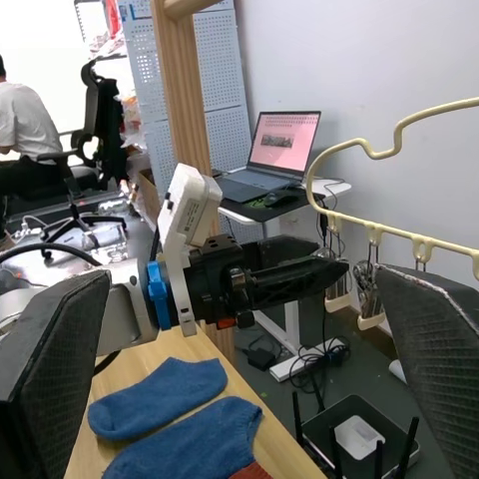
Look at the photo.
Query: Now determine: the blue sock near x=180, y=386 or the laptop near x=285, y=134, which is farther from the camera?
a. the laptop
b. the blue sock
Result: a
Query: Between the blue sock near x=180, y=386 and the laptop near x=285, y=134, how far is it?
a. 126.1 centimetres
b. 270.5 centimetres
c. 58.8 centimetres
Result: a
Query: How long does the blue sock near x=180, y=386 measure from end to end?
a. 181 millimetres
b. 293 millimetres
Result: a
